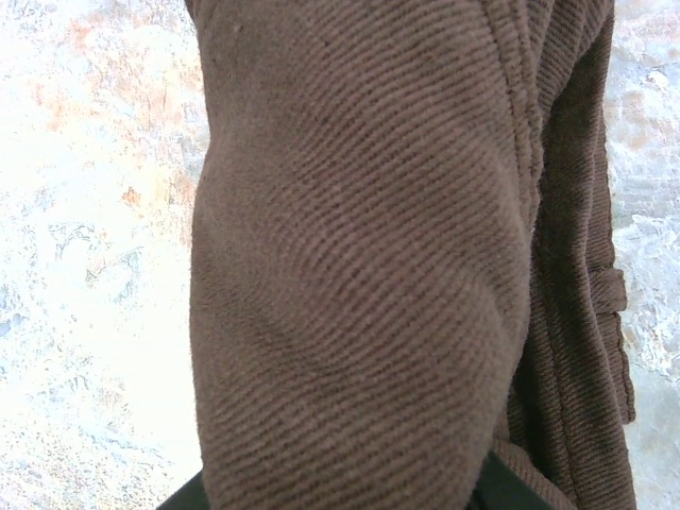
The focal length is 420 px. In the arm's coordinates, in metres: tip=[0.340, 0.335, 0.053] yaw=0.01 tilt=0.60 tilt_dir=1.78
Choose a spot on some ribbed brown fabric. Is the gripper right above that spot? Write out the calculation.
Ribbed brown fabric: pixel (351, 266)
Going straight down, the gripper lands at: (371, 376)
Error right in the image ~ 0.006 m, ignoring height (the point only appears left of the landing spot because of the viewpoint)
Error up in the image ~ 0.027 m
Image right, in the arm's axes = (cos(yaw), sin(yaw)) = (cos(0.01), sin(0.01)) = (1.000, 0.010)
Image up, in the arm's axes = (-sin(yaw), cos(yaw)) = (-0.010, 1.000)
Move = error right * image right + error up * image up = 0.006 * (1.000, 0.010) + 0.027 * (-0.010, 1.000) = (0.006, 0.027) m
Target = tip + move = (0.340, 0.335) + (0.006, 0.027) = (0.346, 0.362) m
Length of the move = sqrt(0.006**2 + 0.027**2) = 0.028 m
Lined up (within 0.02 m)? 0.028 >= 0.02, so no
